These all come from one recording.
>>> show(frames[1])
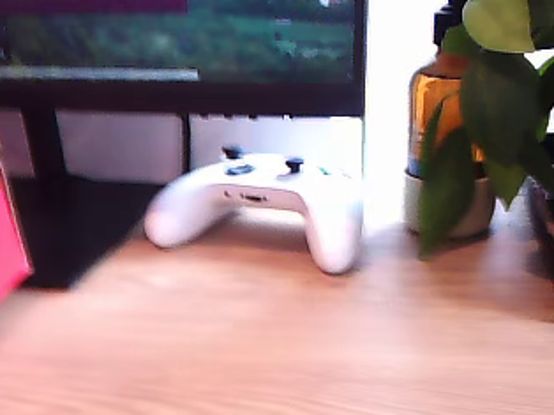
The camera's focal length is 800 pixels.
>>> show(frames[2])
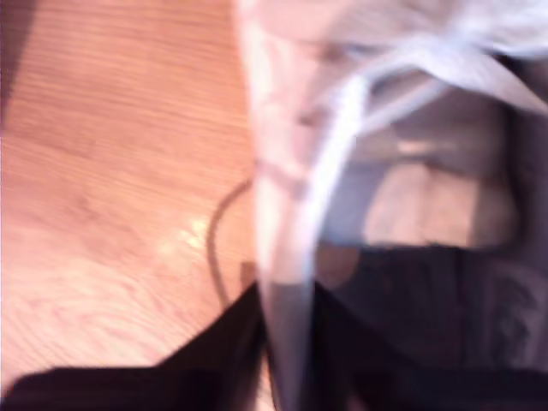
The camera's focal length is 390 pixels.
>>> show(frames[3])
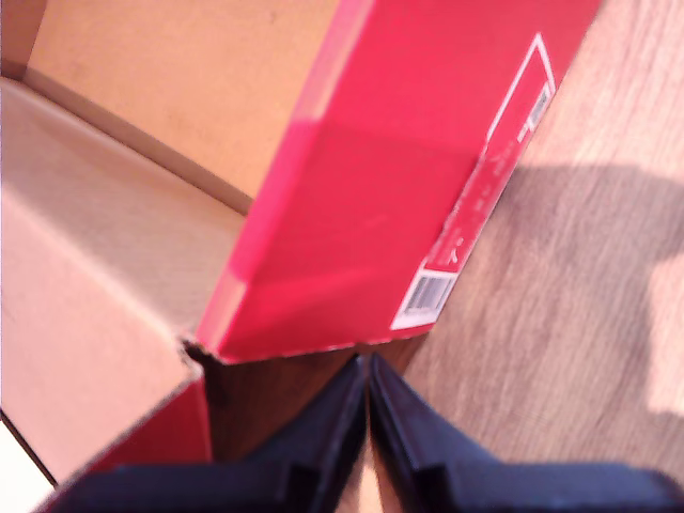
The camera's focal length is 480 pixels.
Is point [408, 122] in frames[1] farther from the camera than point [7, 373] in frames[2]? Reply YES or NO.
YES

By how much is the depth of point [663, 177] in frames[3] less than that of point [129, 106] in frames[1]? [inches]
13.3 inches

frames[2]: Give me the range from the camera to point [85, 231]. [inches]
Approx. 7.4 inches

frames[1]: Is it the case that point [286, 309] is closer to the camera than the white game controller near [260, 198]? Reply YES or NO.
YES

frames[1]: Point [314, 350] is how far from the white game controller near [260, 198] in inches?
Approx. 5.7 inches

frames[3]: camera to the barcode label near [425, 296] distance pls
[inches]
Approx. 5.8 inches

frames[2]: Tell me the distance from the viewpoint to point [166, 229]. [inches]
Approx. 7.2 inches

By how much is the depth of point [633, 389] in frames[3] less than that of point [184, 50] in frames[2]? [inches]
1.1 inches

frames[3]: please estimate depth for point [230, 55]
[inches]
Approx. 9.3 inches

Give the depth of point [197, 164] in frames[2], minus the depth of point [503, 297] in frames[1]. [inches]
-11.7 inches

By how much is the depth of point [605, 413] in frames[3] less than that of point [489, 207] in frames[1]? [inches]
15.6 inches

